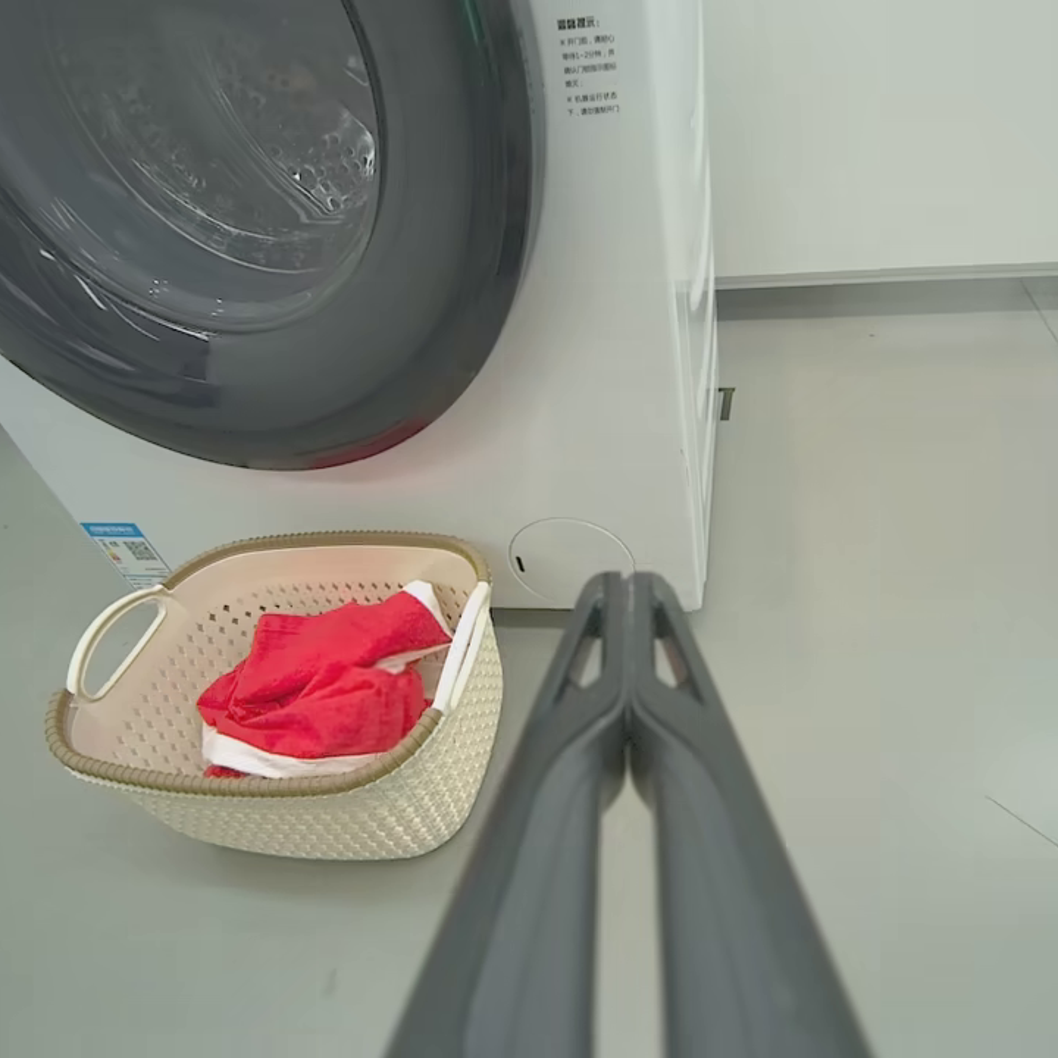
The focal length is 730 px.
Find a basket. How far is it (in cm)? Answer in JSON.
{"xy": [372, 813], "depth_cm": 47.6}
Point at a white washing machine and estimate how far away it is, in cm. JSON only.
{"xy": [300, 225], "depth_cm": 48.7}
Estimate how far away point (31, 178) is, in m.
0.477
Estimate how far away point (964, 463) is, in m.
0.808
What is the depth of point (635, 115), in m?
0.388
